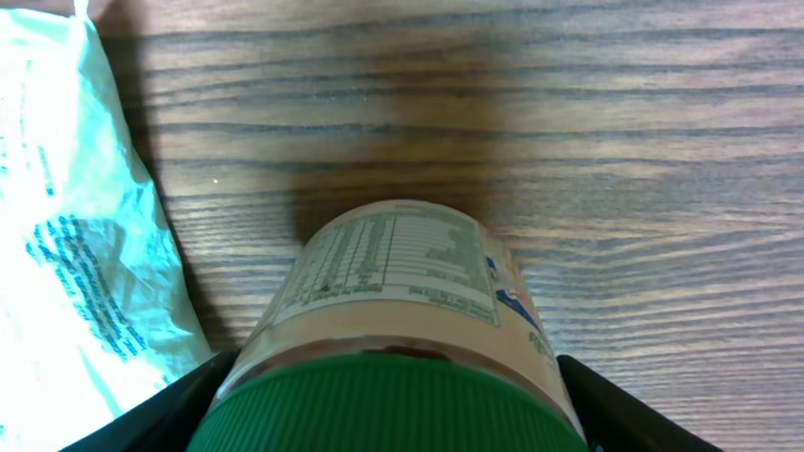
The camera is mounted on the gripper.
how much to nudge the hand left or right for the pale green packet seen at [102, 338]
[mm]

73 mm left

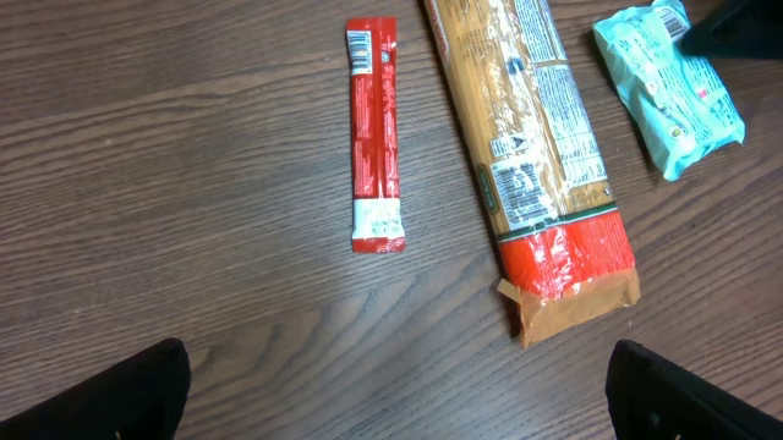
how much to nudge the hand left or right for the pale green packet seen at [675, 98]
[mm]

194 mm right

